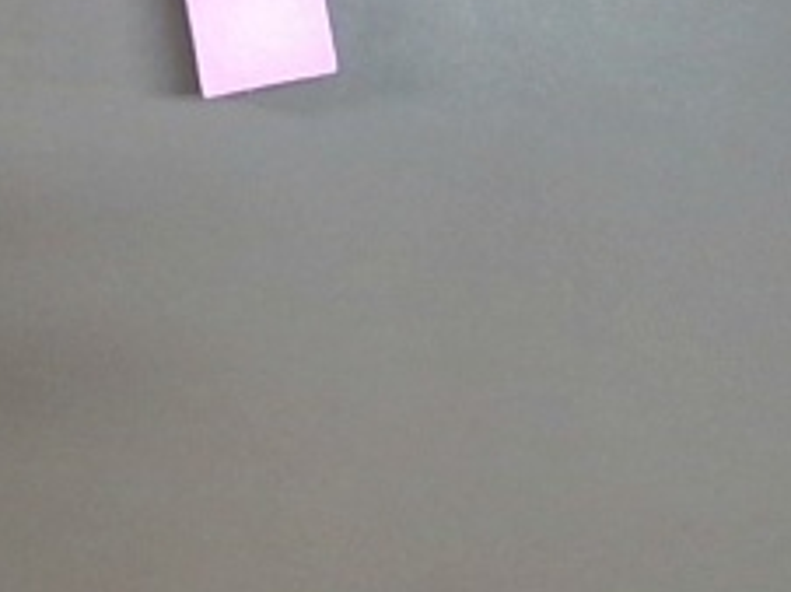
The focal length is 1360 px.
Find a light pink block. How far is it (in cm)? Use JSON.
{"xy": [260, 26], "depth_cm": 59.1}
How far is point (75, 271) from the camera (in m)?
0.65
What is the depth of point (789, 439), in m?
0.67
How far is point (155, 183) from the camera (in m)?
0.65
